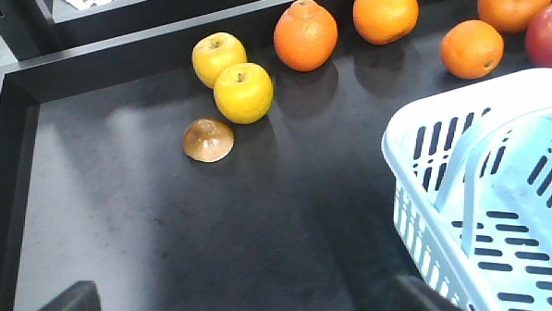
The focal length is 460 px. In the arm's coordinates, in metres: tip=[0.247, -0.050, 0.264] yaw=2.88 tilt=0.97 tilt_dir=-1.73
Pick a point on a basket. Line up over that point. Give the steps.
Basket: at (469, 149)
Spot straight below the gripper: below the image
Error right in the image ≈ 0.129 m
Error up in the image ≈ 0.148 m
Image right, in the arm's axes = (cos(yaw), sin(yaw)) = (cos(2.88), sin(2.88)) = (-0.966, 0.259)
Image up, in the arm's axes = (-sin(yaw), cos(yaw)) = (-0.259, -0.966)
Move = error right × image right + error up × image up = 0.129 × (-0.966, 0.259) + 0.148 × (-0.259, -0.966) = (-0.163, -0.110) m
New position = tip + move = (0.247, -0.050) + (-0.163, -0.110) = (0.084, -0.160) m
Distance to move = √((-0.163)² + (-0.110)²) = 0.197 m
Lined up already (within 0.02 m)? 0.197 ≥ 0.02, so no
